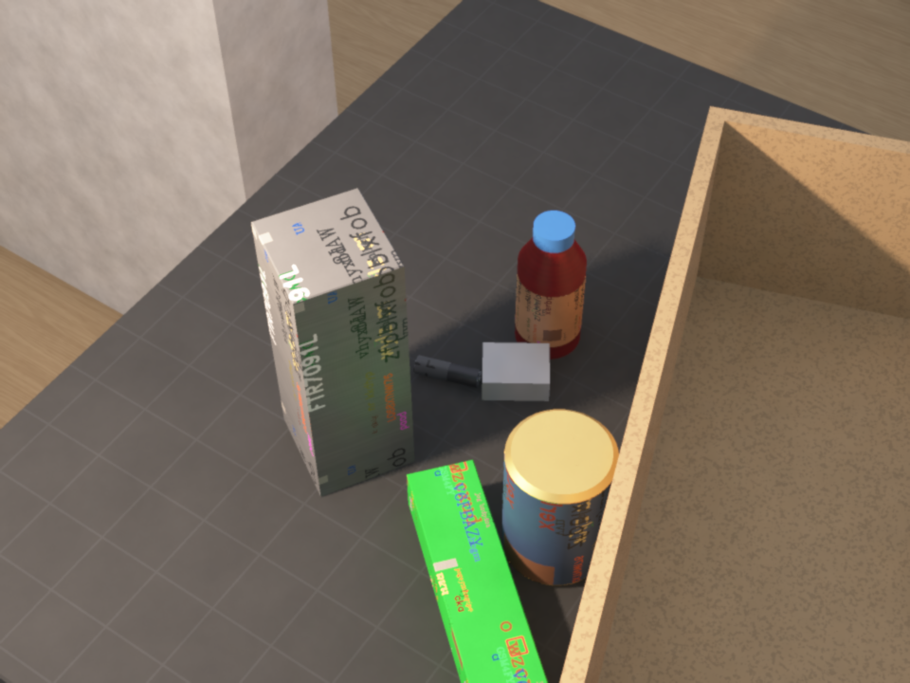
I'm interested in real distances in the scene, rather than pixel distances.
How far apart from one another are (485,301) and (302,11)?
2.526ft

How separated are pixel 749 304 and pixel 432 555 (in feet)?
1.165

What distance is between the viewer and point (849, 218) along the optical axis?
107.7 cm

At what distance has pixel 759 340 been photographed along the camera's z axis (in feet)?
3.694

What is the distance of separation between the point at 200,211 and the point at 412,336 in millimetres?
899

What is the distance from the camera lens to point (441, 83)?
1.328 meters

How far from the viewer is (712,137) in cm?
102.9

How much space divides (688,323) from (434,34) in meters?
0.416

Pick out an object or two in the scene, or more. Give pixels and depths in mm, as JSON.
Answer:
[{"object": "can", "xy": [555, 494], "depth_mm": 909}, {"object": "block", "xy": [516, 371], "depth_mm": 1085}]

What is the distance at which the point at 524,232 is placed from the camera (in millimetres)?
1206

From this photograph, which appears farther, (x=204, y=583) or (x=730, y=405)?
(x=730, y=405)

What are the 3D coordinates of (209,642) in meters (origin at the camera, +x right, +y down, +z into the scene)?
(-0.164, 0.201, 0.967)

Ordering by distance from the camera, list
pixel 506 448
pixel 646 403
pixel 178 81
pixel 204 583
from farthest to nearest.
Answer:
pixel 178 81
pixel 204 583
pixel 506 448
pixel 646 403

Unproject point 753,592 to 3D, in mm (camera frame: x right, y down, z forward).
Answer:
(203, 171, 984)

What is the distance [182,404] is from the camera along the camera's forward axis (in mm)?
1095

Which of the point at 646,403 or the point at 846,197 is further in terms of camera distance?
the point at 846,197

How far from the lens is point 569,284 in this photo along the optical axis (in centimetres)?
105.6

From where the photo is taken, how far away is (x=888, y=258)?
109.6 centimetres
